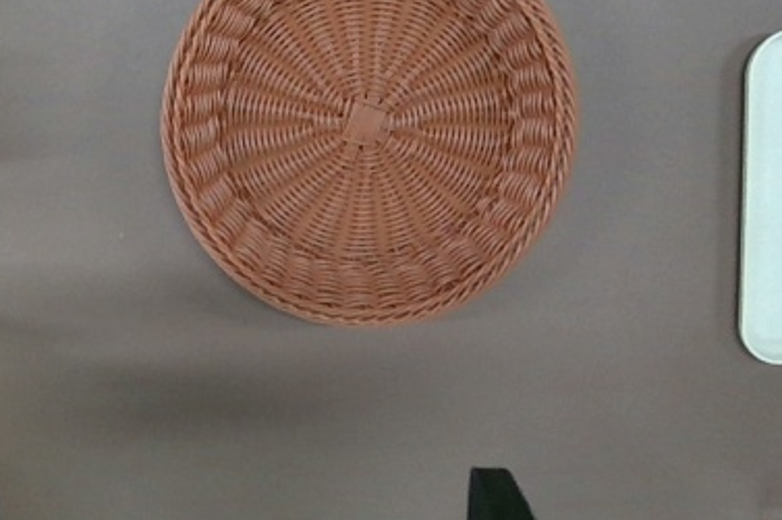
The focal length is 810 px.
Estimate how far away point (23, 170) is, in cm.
62.8
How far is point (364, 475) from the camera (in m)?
0.67
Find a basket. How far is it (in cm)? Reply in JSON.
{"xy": [372, 102], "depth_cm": 60.5}
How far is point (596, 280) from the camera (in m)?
0.64
